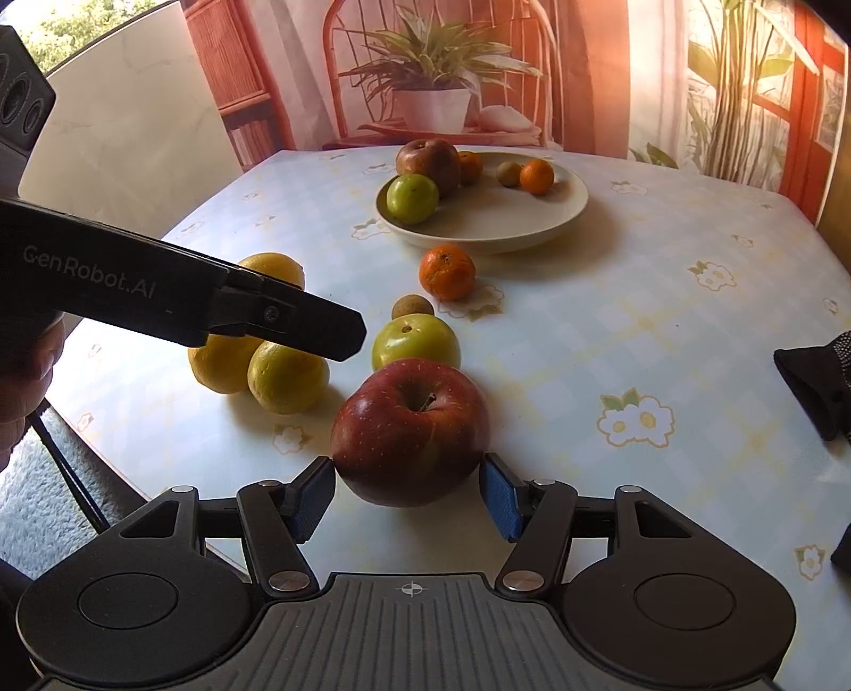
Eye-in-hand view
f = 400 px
pixel of the red apple:
(409,431)
green apple (x, y):
(415,340)
the mandarin located at (447,271) grip opening (centimetres):
3.8
